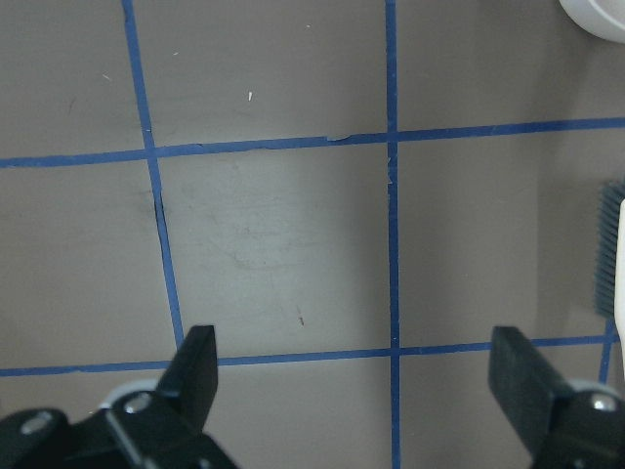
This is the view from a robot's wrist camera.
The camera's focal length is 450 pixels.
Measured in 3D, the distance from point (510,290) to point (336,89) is 0.27 metres.
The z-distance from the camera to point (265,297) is 0.47 metres.
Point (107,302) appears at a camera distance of 0.47 metres.
